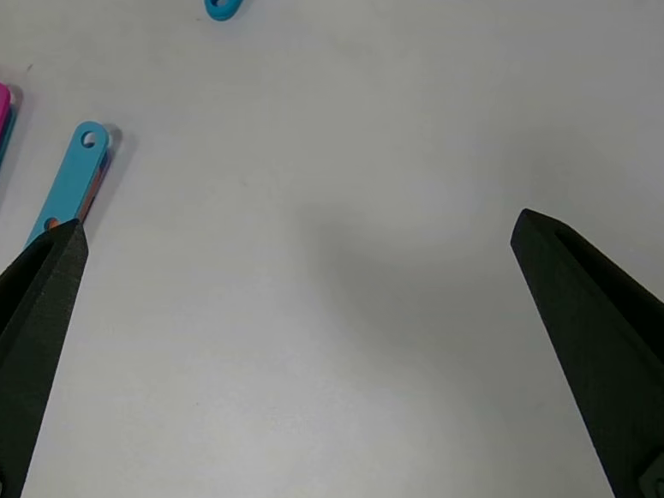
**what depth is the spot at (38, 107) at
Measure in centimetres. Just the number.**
30.3

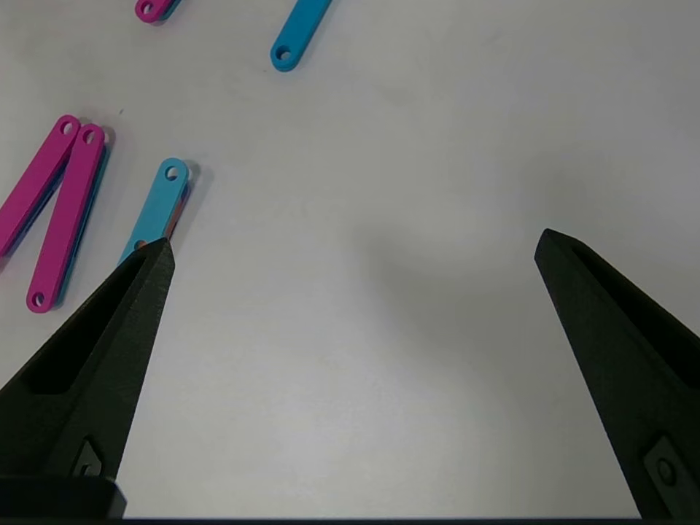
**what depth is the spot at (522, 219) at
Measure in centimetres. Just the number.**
26.6

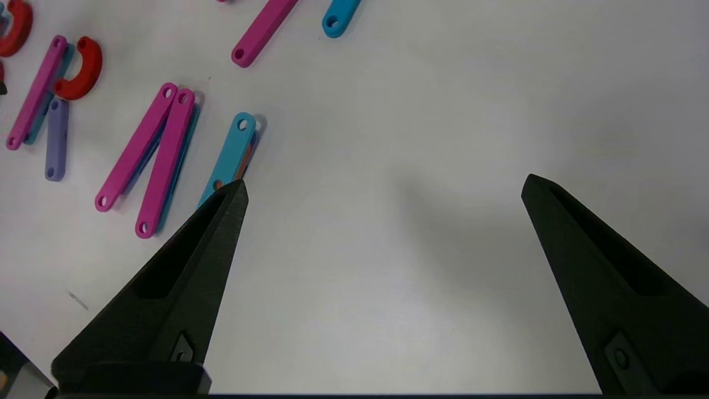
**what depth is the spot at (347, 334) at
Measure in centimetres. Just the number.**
23.4

